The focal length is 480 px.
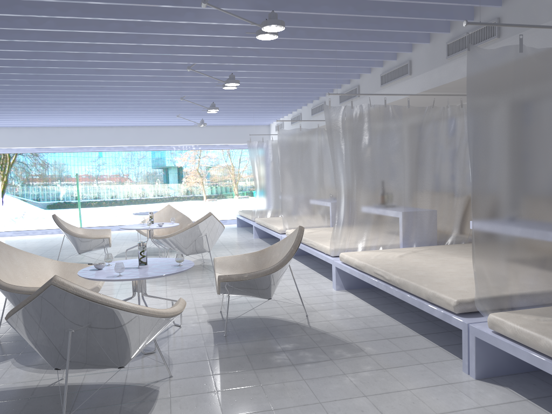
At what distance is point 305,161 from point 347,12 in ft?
10.9

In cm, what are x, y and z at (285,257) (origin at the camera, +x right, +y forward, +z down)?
(8, 361, 38)

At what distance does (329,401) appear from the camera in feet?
8.11

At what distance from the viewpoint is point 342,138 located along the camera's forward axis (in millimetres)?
4782

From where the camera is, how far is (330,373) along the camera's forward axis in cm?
282

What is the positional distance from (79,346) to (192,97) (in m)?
5.92

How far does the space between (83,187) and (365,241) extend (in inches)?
390

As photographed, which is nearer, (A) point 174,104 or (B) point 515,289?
(B) point 515,289

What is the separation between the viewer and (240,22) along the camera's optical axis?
13.2ft

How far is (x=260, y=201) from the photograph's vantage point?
9.13m

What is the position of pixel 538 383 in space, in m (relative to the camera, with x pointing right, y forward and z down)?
(1.43, 2.60, 0.96)

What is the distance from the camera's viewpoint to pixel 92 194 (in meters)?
12.8

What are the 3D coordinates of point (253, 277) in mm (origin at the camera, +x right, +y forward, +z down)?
(-165, 3441, 506)

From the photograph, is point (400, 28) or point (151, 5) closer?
point (151, 5)

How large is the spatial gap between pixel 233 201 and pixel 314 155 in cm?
686

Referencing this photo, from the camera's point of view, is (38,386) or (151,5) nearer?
(38,386)

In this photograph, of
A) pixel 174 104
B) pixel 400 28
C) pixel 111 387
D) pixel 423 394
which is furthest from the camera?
pixel 174 104

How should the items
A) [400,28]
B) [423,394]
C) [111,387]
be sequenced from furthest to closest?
[400,28]
[111,387]
[423,394]

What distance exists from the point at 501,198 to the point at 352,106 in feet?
7.83

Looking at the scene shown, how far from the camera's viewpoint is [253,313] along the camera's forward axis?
13.5ft

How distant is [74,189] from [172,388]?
36.6 feet

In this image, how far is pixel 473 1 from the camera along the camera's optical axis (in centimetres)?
372

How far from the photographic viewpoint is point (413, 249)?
15.2ft
